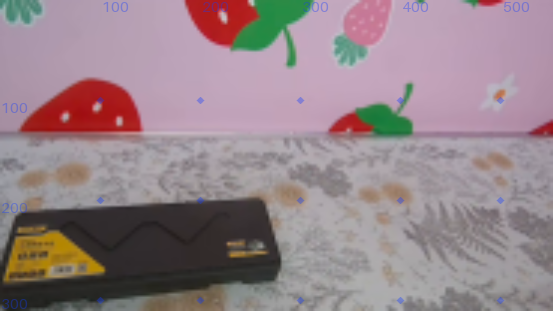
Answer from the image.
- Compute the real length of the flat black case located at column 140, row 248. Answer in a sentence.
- The estimated length of the flat black case located at column 140, row 248 is 245mm.
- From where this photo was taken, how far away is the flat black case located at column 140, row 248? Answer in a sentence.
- The camera is separated from the flat black case located at column 140, row 248 by 346mm.
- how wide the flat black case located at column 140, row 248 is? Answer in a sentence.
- The flat black case located at column 140, row 248 measures 89mm across.
